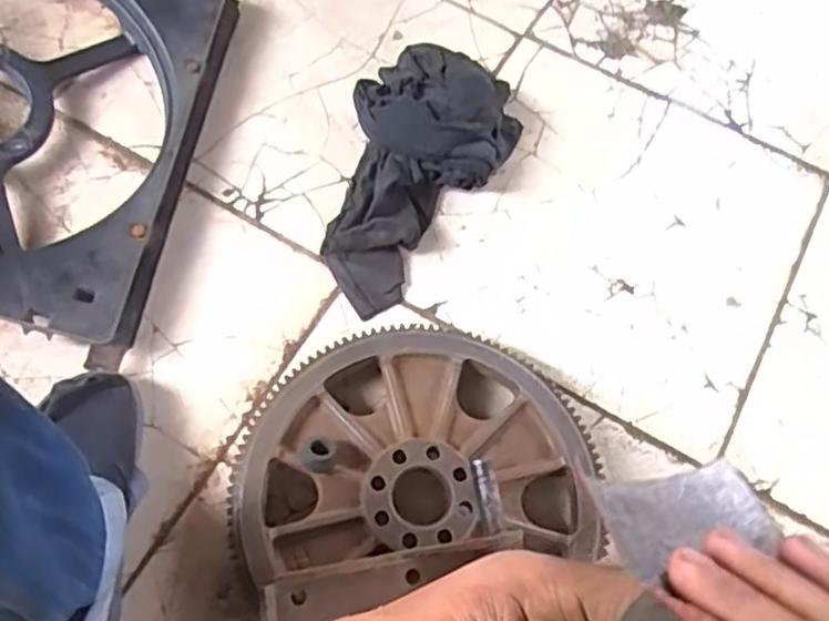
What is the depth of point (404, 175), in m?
0.79
